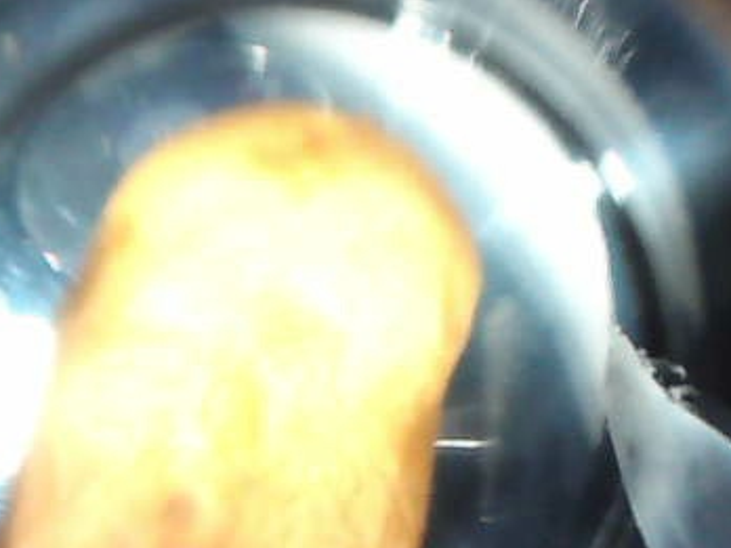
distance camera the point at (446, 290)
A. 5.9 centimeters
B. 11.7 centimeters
B.
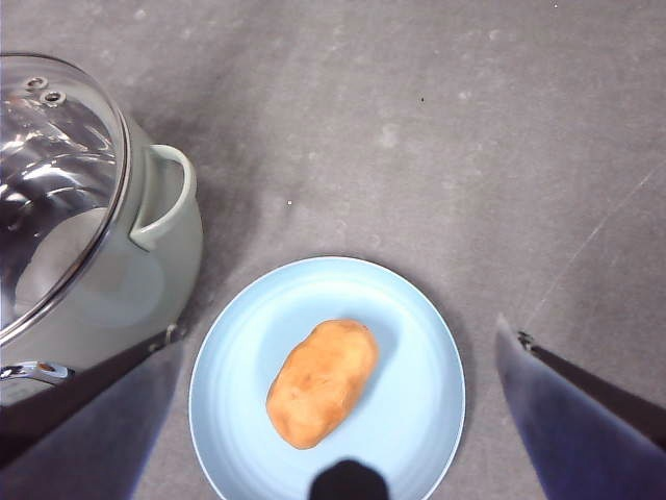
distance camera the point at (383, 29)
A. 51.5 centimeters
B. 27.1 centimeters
A.
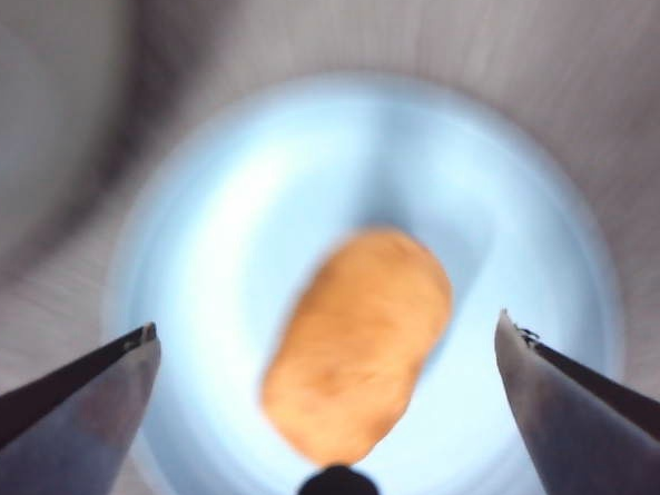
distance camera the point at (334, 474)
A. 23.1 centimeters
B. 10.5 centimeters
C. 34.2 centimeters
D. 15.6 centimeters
D.
